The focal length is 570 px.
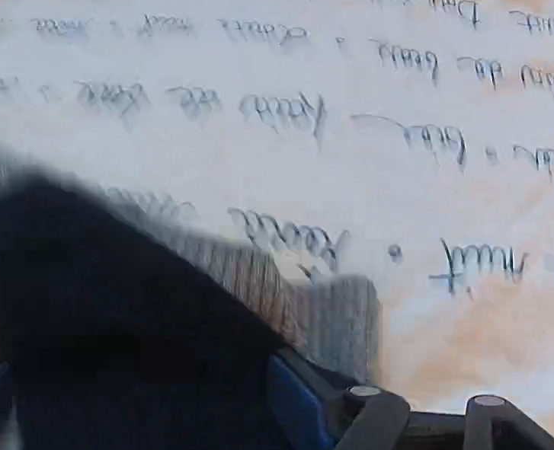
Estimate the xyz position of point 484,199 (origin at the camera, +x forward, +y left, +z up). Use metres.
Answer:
(0.219, -0.084, 0.010)

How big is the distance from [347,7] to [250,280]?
21.2cm

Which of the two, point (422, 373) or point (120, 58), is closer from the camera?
point (422, 373)

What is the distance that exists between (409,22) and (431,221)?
16.1cm

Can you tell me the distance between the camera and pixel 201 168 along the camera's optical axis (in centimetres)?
22.7

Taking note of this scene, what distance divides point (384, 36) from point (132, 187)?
172 mm

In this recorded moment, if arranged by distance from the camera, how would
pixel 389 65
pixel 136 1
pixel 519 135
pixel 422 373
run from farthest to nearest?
pixel 136 1 → pixel 389 65 → pixel 519 135 → pixel 422 373

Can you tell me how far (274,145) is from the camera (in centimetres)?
23.7

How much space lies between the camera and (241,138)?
9.47 inches

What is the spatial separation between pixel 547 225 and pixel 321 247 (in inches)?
3.75

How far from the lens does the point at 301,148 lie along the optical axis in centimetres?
23.6

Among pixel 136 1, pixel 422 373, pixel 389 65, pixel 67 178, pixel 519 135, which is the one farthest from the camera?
pixel 136 1

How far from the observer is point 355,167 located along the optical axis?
0.23 meters

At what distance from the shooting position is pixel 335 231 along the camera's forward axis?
0.668 ft

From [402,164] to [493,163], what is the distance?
0.04m

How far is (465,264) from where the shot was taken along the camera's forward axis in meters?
0.19

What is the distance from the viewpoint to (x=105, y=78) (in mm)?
275

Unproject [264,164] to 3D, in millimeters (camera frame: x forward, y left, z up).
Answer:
(229, 5, 24)

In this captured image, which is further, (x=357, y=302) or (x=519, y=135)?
(x=519, y=135)

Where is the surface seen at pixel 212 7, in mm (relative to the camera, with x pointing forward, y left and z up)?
(325, 35, 131)

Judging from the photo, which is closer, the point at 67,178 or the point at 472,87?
the point at 67,178

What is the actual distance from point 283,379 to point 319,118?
15.7cm

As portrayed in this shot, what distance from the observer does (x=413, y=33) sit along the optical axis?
30.8 cm
